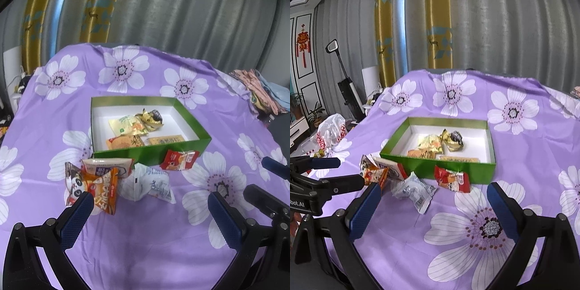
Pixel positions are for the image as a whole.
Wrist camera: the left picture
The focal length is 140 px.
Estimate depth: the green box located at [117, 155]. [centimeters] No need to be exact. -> I'd estimate 24 centimeters.
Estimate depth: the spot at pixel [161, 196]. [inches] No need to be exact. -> 9 inches.
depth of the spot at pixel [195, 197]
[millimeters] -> I'd say 261 millimeters.
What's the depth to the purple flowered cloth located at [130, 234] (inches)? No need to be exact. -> It's about 7 inches away.
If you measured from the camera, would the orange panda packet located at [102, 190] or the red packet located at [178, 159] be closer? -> That's the orange panda packet.
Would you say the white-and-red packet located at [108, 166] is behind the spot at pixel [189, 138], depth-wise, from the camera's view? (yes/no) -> no
